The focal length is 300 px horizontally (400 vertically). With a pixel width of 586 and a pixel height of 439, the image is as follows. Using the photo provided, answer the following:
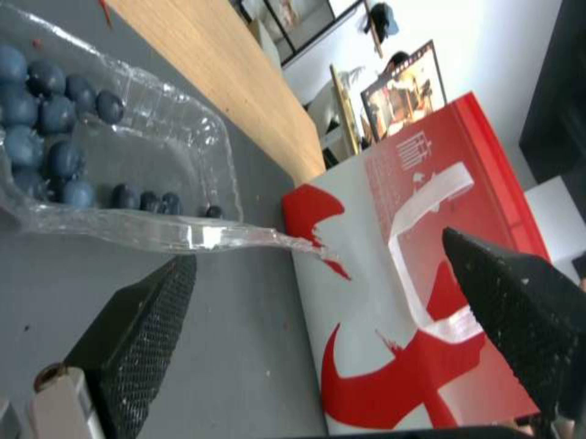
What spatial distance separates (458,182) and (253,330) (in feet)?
0.84

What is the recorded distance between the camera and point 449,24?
9.989ft

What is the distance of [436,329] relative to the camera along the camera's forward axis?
0.29m

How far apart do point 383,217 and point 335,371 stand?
16.3cm

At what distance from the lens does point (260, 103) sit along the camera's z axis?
0.54m

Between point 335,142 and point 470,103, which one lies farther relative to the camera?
point 335,142

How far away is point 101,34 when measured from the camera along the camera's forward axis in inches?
10.08

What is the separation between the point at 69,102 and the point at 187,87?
16.9 centimetres

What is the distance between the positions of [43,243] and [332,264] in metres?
0.31

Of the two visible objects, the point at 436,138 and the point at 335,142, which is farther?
the point at 335,142

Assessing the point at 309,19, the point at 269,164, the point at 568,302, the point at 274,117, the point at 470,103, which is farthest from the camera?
the point at 309,19

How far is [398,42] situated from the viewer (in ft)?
10.26

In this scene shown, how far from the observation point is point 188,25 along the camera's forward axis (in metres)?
0.39

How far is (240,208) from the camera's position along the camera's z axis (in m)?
0.33

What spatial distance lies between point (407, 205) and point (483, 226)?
80 mm

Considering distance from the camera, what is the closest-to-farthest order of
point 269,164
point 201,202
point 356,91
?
1. point 201,202
2. point 269,164
3. point 356,91

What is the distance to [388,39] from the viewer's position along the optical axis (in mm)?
3108

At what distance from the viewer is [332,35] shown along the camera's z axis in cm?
302.8

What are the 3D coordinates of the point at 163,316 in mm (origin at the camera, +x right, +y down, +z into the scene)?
(-40, 22, 93)

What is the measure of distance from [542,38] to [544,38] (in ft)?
0.09

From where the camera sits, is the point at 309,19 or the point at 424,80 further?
the point at 309,19

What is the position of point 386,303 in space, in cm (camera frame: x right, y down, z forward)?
(11.6, 7.6, 36.4)

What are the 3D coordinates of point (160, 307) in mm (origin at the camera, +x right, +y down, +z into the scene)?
(-40, 20, 90)
